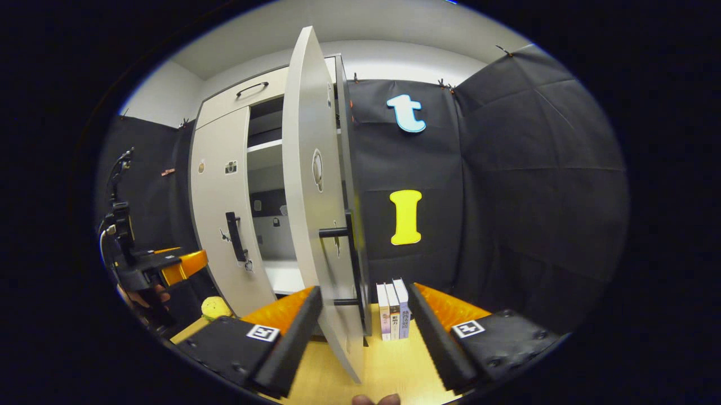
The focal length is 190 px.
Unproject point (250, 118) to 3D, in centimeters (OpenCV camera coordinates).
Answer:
(-34.5, -31.3, 42.2)

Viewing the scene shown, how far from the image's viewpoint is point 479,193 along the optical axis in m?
0.722

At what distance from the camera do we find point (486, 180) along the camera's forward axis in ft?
2.171

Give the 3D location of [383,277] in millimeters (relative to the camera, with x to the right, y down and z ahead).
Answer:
(111, 409, 863)

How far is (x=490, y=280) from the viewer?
622 millimetres

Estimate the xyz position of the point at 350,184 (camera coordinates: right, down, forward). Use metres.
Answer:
(-0.020, -0.047, 0.333)

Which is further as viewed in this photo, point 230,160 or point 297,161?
point 230,160

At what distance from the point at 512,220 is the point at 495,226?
0.340ft

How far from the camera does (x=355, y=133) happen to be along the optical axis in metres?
0.786

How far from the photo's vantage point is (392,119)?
78.4cm

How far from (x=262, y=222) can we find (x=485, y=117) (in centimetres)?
111.8

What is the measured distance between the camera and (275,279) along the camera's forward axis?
467 mm

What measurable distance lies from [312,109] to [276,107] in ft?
1.186

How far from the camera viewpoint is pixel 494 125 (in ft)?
1.810

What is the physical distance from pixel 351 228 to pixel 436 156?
81.5 centimetres

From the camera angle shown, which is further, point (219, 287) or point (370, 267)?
point (370, 267)

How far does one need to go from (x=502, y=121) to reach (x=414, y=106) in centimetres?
45.4

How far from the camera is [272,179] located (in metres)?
0.645

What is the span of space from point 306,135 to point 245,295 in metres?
0.500

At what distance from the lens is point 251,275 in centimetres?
35.9

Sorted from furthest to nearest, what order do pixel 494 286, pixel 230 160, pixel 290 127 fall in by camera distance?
pixel 494 286 → pixel 230 160 → pixel 290 127

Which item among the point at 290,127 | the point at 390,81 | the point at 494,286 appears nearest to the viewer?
the point at 290,127

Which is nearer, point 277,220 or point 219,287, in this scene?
point 219,287
